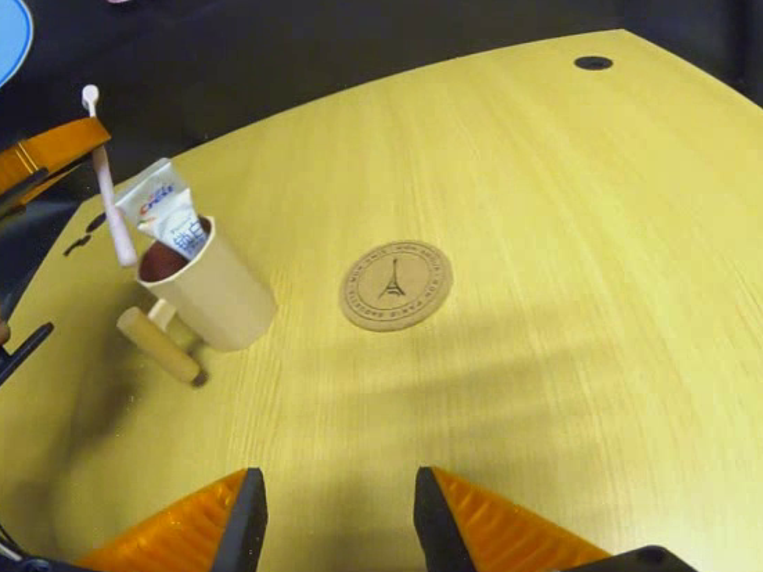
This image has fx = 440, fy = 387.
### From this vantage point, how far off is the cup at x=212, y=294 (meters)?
approximately 0.325 m

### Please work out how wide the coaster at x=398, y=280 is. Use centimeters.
approximately 8.8 cm

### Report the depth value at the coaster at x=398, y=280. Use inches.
approximately 13.7 in

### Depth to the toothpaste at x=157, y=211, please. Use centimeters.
approximately 29.6 cm

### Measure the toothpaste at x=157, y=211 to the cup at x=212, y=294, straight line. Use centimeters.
approximately 8.1 cm

